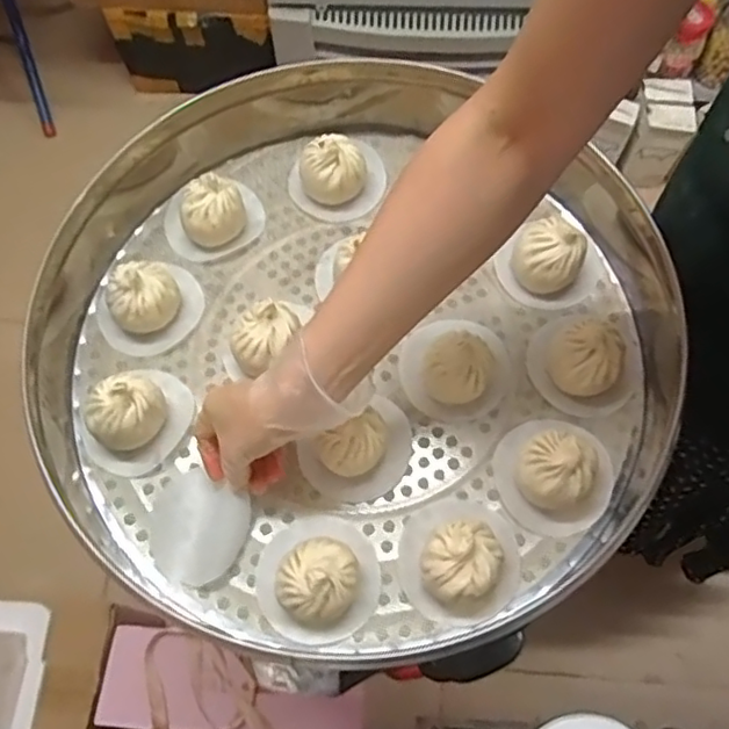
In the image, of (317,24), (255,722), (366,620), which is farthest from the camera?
(317,24)

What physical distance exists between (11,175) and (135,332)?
1.236 m

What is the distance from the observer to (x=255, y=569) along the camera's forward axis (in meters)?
0.538

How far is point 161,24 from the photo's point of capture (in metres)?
1.429

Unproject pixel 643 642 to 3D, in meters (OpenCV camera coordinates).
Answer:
(0.480, 0.478, 1.169)

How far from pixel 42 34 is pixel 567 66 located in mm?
1720

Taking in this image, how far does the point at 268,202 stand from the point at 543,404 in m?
0.327

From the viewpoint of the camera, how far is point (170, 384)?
0.590 m

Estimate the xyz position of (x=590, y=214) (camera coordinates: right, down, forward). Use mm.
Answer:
(217, -144, 653)

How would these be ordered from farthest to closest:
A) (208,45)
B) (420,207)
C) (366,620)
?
1. (208,45)
2. (366,620)
3. (420,207)

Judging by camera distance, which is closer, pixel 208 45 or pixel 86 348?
pixel 86 348

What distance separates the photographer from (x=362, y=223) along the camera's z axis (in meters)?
0.662

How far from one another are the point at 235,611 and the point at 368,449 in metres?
0.162

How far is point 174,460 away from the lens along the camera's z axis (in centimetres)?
57.1

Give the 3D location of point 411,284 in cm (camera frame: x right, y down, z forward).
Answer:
(3.0, -5.1, 43.3)

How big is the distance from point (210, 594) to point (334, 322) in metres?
0.247

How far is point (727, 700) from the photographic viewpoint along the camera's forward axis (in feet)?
3.639

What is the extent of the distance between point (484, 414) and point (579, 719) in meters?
0.243

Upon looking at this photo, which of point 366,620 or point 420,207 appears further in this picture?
point 366,620

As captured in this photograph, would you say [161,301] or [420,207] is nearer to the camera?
[420,207]

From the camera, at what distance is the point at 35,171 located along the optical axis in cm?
157.7

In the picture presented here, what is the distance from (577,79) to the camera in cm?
34.2

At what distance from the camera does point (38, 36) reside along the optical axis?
1645mm
